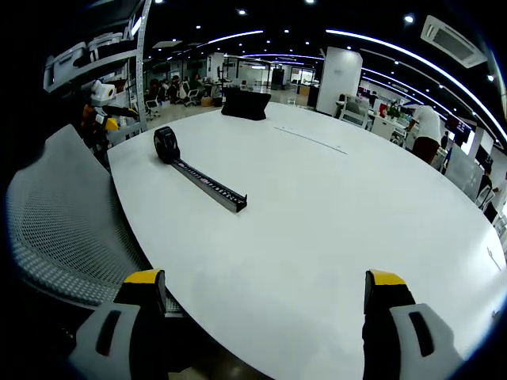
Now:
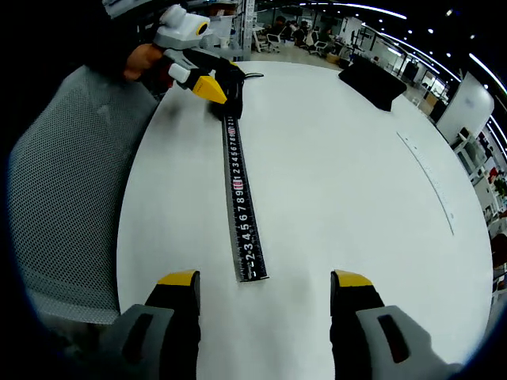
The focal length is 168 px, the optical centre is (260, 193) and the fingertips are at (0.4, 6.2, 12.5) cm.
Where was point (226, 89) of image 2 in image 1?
[167, 142]
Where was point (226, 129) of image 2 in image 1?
[179, 166]
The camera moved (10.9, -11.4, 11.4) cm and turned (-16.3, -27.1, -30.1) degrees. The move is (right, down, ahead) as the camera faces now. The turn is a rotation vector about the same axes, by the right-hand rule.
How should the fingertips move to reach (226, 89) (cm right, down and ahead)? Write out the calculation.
In image 1: (167, 142)
Lens distortion: too large to triangulate
Estimated depth ≈ 22.2 cm
Right of the camera ≈ -5.3 cm
Down from the camera ≈ -16.4 cm
From the fingertips = (right, down, depth) - fingertips = (-5.3, -16.4, 22.2) - (0.4, 6.2, 12.5) = (-5.7, -22.6, 9.7) cm
Between the fingers? no
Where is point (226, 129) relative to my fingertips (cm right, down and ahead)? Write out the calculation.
In image 1: (179, 166)
Lens distortion: too large to triangulate
Estimated depth ≈ 23.3 cm
Right of the camera ≈ -4.9 cm
Down from the camera ≈ -9.6 cm
From the fingertips = (right, down, depth) - fingertips = (-4.9, -9.6, 23.3) - (0.4, 6.2, 12.5) = (-5.3, -15.8, 10.8) cm
Between the fingers? no
